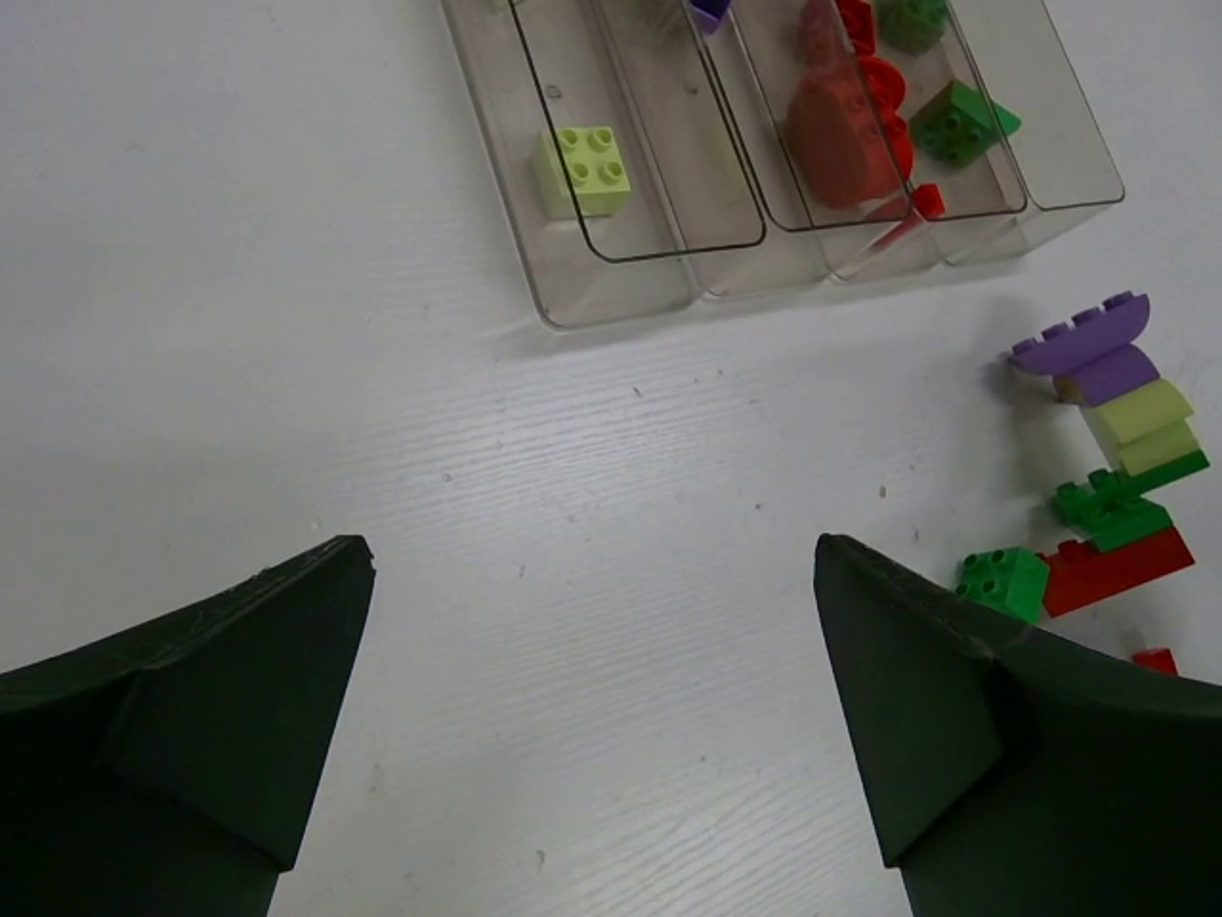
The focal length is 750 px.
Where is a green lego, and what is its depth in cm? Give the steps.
Pixel: (596, 170)
Edges: (538, 175), (625, 168)
Size in the image = sqrt((625 - 538)^2 + (175 - 168)^2) = 87 px
Physical size: about 3.8 cm
Distance from the camera = focal length * physical size / size in the image = 750 * 3.8 / 87 = 32.8 cm
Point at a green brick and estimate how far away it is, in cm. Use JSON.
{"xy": [1007, 581], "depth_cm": 33.7}
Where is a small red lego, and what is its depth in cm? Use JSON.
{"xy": [1089, 574], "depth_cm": 34.4}
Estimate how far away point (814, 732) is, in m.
0.312
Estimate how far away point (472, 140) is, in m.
0.319
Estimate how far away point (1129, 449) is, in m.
0.354
